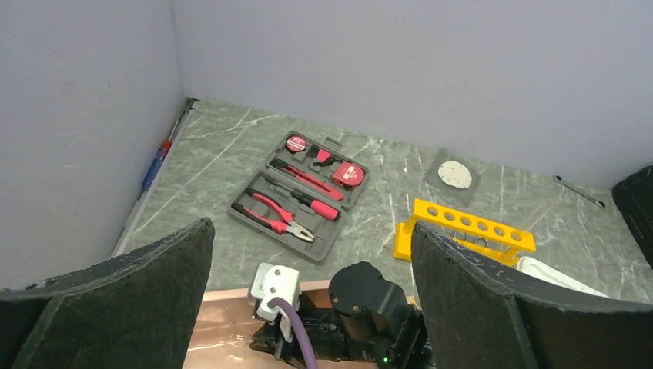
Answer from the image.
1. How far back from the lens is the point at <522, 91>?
Roughly 27.4 inches.
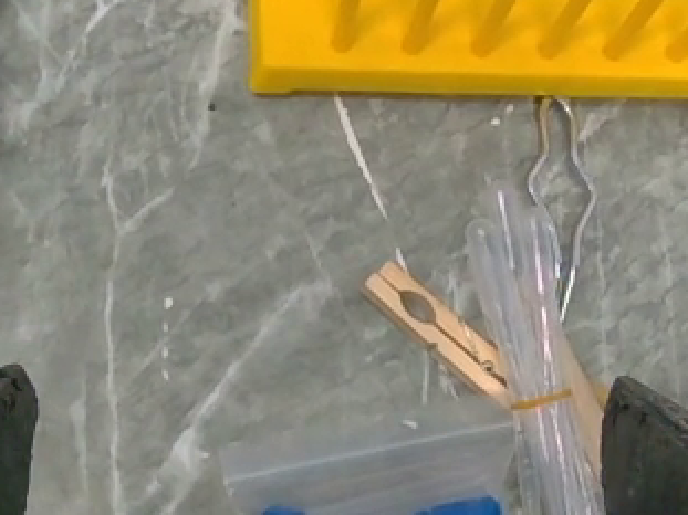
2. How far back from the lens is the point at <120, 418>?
Roughly 14.6 inches.
